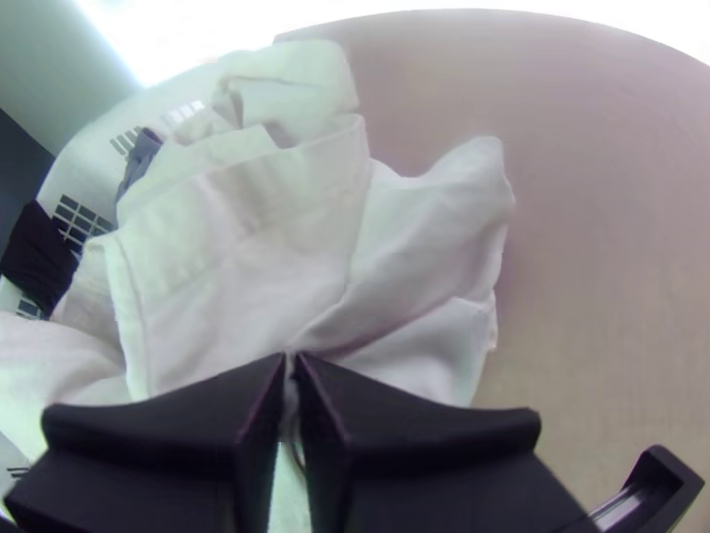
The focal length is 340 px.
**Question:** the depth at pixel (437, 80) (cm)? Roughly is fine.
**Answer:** ~24 cm

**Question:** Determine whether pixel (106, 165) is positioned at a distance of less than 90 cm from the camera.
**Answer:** yes

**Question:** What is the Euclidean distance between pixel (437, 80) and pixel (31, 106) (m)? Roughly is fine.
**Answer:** ~1.05 m

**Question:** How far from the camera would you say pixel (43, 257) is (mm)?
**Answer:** ~329 mm

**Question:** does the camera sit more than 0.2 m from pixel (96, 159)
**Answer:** yes

